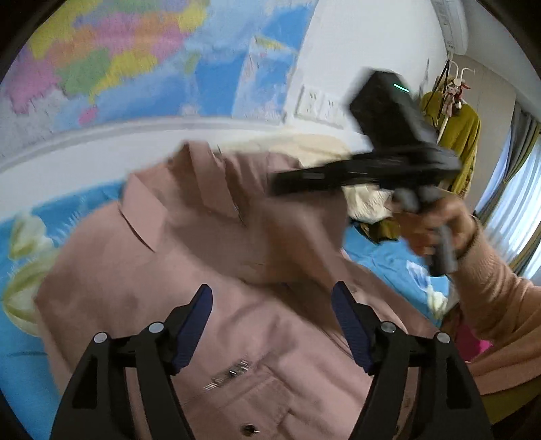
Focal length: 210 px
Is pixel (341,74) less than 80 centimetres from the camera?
Yes.

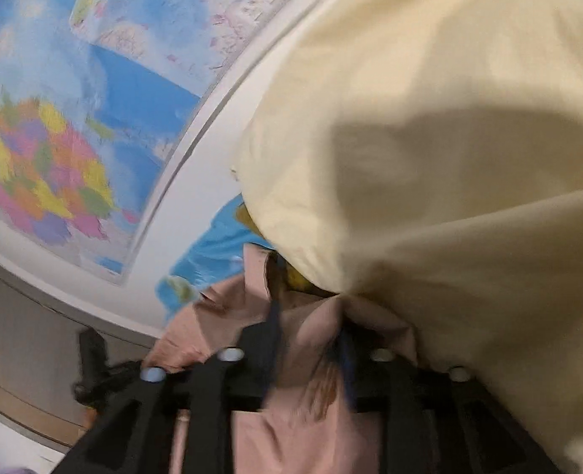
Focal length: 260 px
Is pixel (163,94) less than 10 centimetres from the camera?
No.

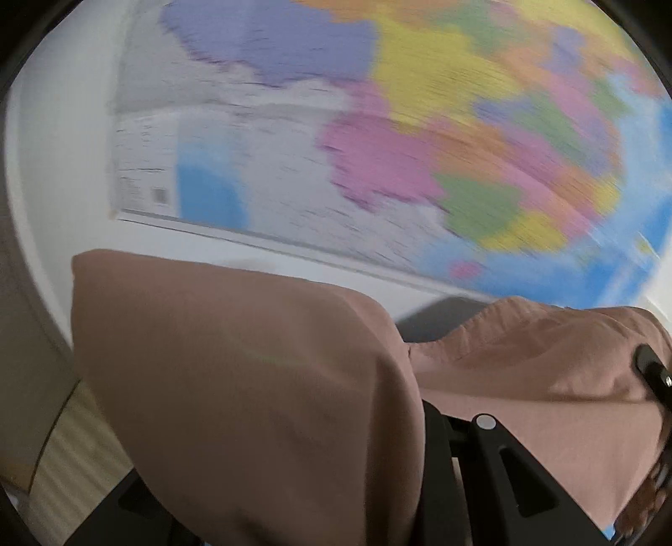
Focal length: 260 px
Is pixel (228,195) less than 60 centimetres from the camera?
Yes.

